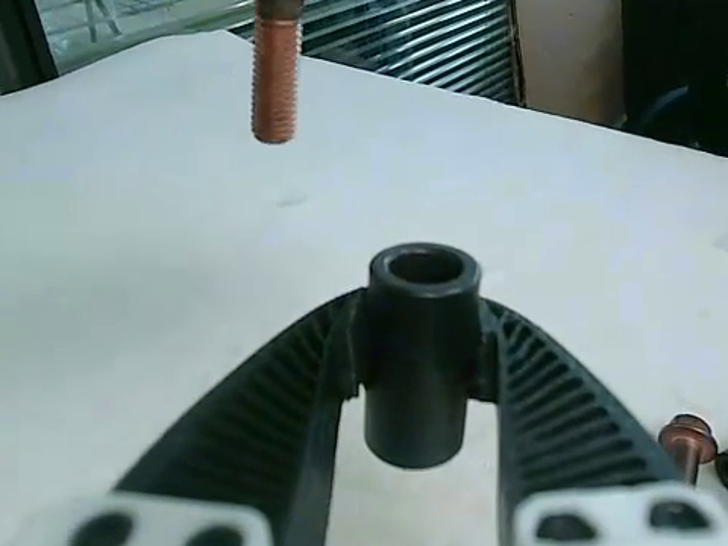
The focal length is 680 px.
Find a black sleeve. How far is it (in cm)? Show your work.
Position in the image: (419, 354)
Edge pixels: (399, 465), (431, 245)
Size in the image = √((431 − 399)² + (465 − 245)²) = 222 px
Actual size ≈ 4.2 cm
Distance = focal length × actual size ÷ size in the image = 680 × 4.2 ÷ 222 = 12.9 cm
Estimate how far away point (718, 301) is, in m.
0.333
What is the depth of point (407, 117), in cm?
53.1
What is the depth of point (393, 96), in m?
0.573
